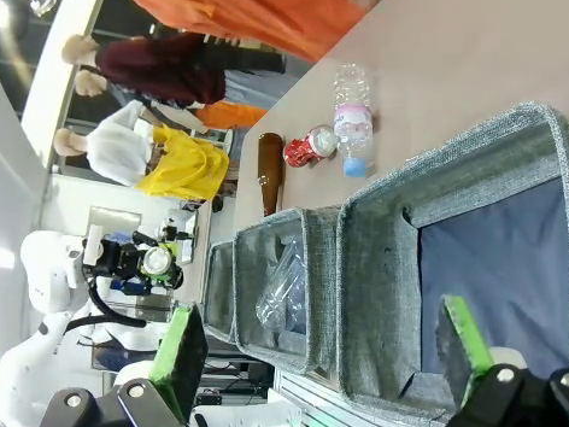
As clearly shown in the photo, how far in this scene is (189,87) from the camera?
212.1 cm

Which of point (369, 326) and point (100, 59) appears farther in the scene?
point (100, 59)

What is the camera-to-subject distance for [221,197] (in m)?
2.929

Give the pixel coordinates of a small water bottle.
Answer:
(348, 115)

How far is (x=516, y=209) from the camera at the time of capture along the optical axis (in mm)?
338

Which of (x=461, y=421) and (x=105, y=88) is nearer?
(x=461, y=421)

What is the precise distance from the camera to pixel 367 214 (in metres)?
0.482

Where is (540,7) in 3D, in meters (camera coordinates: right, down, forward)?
(0.239, -0.192, 0.326)

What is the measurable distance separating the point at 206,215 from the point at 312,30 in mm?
1868

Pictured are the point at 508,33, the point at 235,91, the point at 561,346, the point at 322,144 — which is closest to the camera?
the point at 561,346

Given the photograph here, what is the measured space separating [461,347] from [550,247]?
247 millimetres

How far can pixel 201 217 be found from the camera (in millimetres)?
2564

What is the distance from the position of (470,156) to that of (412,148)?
186mm

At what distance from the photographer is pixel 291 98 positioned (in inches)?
37.96

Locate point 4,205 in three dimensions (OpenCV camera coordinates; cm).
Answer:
(-284.8, -5.1, 379.2)

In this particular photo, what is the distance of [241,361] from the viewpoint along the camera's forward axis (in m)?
2.410

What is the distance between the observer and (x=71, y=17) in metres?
5.167

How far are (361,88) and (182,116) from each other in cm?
232.2
